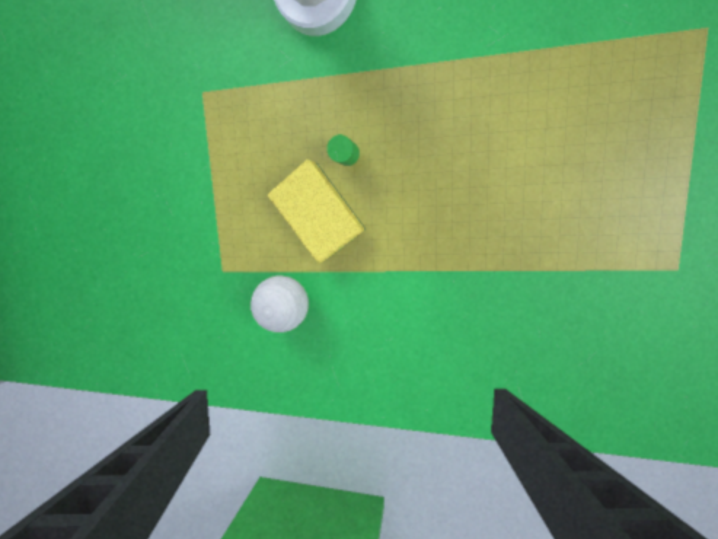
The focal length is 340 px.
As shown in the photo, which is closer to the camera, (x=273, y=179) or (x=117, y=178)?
(x=273, y=179)

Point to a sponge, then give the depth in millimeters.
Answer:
(316, 211), 386 millimeters

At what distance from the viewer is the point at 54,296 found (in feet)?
1.722

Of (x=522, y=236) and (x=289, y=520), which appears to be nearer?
(x=522, y=236)

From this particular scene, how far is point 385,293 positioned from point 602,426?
289mm

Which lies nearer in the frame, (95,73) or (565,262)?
(565,262)

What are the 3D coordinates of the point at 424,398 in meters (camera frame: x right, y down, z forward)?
(0.082, 0.162, 0.434)

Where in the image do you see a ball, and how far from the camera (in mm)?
(280, 303), 380 mm

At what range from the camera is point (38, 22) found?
446mm

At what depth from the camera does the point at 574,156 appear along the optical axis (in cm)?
35.2

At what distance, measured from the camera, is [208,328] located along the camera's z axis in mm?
479

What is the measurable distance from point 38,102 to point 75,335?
0.337m

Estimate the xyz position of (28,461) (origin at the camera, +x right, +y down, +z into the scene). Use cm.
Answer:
(-184.6, 106.8, 191.3)

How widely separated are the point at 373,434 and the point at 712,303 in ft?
4.298

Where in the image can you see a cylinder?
[342,150]

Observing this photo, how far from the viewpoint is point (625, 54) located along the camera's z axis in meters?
0.328

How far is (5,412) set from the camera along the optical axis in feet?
6.166

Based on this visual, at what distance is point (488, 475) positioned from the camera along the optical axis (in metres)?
1.375

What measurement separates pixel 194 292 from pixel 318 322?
180 mm

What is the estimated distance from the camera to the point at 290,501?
1462 mm
